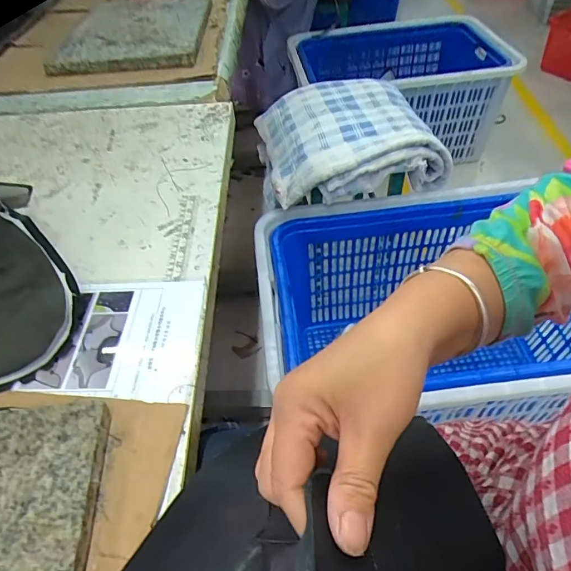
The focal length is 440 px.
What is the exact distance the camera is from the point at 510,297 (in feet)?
0.914

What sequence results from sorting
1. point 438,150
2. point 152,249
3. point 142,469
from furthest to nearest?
1. point 438,150
2. point 152,249
3. point 142,469

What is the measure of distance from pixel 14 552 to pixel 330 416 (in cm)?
25.1

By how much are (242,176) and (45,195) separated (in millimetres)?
1341

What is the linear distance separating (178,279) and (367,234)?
73.9 centimetres

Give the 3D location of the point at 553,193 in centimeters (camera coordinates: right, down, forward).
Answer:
(18.8, -6.4, 31.5)

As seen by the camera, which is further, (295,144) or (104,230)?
(295,144)

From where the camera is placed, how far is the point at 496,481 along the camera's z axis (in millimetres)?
316

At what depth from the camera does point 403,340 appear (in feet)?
0.769

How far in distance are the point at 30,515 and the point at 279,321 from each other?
628 millimetres

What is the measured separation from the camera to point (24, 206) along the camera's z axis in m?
0.599

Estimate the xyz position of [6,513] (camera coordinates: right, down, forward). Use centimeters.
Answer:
(-20.3, 16.6, 31.2)

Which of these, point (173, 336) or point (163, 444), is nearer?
point (163, 444)

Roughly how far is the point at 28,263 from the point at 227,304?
36.81 inches

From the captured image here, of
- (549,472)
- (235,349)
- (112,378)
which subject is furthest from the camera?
(235,349)

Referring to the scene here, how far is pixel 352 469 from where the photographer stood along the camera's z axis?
0.211 metres

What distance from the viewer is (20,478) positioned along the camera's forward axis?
33.0 centimetres

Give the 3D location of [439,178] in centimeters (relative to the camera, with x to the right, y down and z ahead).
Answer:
(39.9, -27.5, 116.3)

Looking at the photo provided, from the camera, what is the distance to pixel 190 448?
1.235ft

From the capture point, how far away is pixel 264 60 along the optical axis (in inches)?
77.37

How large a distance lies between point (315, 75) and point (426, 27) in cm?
53.5

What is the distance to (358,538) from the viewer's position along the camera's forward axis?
0.640 feet
